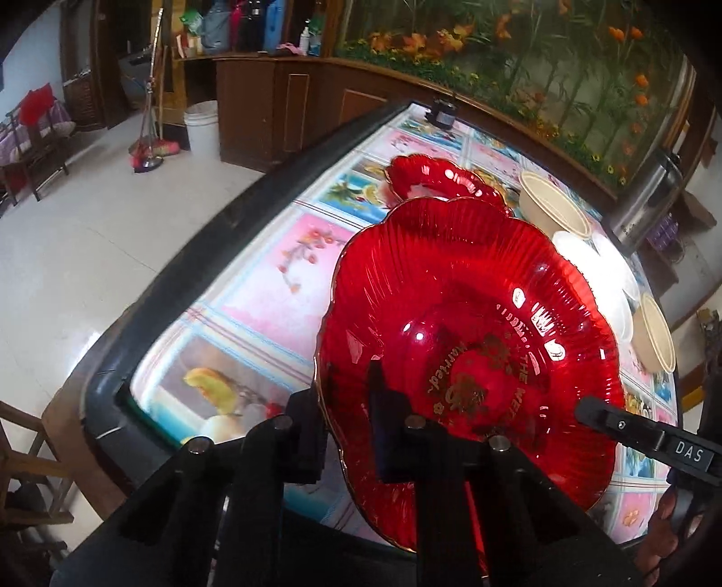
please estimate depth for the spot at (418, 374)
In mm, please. Its depth is about 143 mm.
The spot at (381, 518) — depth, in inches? Around 2.9 in.
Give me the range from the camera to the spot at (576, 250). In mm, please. It's roughly 259 mm from the lens.
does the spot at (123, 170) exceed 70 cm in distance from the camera Yes
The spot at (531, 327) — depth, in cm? 16.8 cm from the camera.
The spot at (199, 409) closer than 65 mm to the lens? No
